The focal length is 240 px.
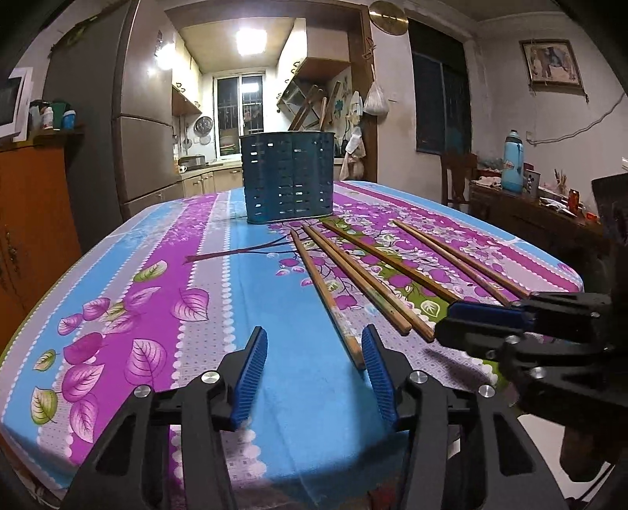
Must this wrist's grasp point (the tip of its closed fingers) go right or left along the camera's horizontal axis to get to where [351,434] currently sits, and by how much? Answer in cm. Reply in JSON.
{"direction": "right", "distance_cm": 1.7}

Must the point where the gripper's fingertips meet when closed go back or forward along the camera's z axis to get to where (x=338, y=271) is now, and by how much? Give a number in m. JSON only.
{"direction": "forward", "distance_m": 0.096}

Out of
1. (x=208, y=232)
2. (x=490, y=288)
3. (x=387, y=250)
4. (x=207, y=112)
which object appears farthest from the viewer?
(x=207, y=112)

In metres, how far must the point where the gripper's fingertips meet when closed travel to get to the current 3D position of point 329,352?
0.020

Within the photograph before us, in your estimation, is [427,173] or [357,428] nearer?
[357,428]

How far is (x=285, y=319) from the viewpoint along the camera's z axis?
165 mm

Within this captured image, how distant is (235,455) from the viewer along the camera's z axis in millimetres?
78

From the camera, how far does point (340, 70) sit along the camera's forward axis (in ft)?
5.226

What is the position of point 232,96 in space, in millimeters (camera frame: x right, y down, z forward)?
(-1221, -2570, 2830)

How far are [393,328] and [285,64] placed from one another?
9.807 ft

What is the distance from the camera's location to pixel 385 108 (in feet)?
4.407

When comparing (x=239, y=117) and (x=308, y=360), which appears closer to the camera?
(x=308, y=360)

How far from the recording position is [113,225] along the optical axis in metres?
0.705

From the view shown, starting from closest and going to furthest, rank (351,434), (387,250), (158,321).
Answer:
(351,434)
(158,321)
(387,250)

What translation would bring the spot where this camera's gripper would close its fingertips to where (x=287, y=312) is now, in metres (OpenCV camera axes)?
(-0.018, -0.002, 0.042)

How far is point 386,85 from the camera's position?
130.3 centimetres

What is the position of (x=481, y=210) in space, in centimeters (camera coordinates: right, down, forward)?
(86.3, -29.0, 100.0)

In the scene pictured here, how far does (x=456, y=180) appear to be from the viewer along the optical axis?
5.647 ft

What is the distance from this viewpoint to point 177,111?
2.250 meters

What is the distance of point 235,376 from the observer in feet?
0.260

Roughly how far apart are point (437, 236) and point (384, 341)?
23.4cm

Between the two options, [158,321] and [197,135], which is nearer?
[158,321]

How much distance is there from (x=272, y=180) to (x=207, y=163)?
3268 millimetres

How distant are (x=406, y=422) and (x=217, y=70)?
4.024m

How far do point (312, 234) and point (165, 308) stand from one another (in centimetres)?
19.4

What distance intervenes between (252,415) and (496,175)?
7.490 feet

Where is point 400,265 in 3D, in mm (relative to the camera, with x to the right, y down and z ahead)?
(85, -2, 224)
